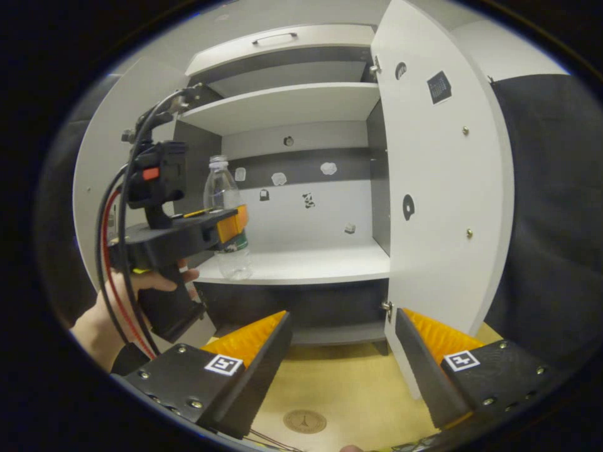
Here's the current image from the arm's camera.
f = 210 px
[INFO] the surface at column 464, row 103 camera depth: 9 cm
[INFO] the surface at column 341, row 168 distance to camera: 60 cm
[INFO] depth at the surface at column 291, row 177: 62 cm
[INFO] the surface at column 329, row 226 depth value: 64 cm
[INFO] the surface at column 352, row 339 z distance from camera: 41 cm
